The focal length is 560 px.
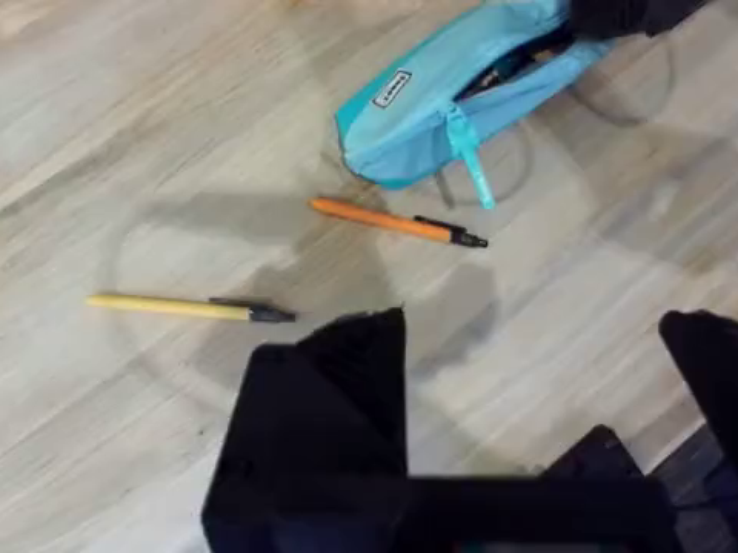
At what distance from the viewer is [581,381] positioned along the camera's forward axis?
1.586 feet

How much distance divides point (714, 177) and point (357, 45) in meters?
0.342

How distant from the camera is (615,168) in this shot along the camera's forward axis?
47.9 cm

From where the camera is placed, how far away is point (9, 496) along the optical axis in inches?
16.51

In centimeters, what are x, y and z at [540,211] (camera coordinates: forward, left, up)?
(47.1, -14.7, 5.6)

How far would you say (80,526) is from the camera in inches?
16.81

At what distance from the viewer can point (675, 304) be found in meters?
0.494

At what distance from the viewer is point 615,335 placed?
0.486 meters

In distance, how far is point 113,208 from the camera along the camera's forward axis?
421 millimetres

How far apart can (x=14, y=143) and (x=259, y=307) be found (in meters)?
0.202

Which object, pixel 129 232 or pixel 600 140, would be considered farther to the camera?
pixel 600 140

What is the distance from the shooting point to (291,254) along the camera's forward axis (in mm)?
442

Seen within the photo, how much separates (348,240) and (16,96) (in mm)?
251

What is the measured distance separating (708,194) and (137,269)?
1.610 ft

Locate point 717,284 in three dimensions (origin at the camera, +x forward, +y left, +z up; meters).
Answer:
(0.500, -0.324, -0.008)

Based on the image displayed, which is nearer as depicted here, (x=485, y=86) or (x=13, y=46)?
(x=485, y=86)

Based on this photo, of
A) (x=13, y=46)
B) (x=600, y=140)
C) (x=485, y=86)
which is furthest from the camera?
(x=600, y=140)
